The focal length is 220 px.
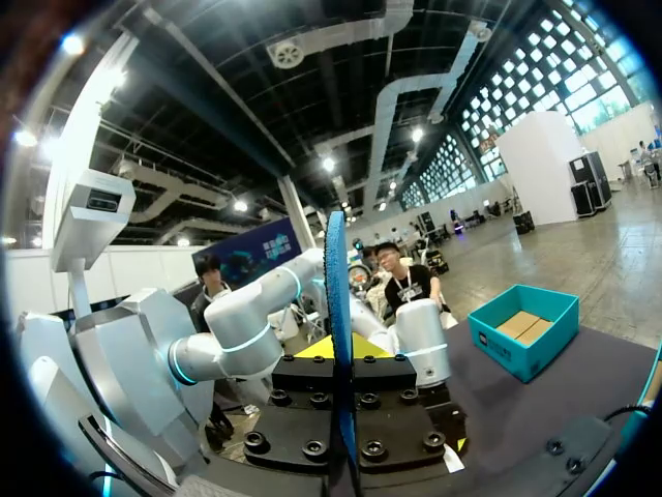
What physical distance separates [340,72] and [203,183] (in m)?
4.498

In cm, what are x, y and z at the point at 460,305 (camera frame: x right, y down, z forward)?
(164.5, 73.1, 274.2)

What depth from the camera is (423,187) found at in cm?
727.2

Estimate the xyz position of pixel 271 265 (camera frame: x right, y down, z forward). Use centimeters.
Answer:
(-66.9, 9.9, 189.6)

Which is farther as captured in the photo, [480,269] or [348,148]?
[348,148]

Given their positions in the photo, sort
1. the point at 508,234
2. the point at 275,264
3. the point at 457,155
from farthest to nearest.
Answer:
the point at 457,155, the point at 508,234, the point at 275,264

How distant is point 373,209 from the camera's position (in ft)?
23.733

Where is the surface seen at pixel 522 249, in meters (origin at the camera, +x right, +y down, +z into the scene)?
(3.592, -0.115, 3.337)

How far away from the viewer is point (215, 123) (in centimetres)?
305.1

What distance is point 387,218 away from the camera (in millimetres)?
6873

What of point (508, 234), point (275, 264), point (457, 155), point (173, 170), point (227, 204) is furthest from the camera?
point (457, 155)

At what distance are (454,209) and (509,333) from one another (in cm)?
734.4

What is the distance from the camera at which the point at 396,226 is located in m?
6.848

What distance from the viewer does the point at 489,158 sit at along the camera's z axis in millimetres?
5679

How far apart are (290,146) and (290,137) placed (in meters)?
0.403

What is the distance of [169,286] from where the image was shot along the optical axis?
240.4 centimetres

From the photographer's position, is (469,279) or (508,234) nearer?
(469,279)

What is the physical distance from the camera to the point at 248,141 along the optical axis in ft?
13.795

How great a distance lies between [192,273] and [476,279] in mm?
4814

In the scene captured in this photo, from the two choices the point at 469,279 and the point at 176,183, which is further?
the point at 176,183

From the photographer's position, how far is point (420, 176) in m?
7.364

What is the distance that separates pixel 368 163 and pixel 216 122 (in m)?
5.203

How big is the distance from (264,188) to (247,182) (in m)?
0.581
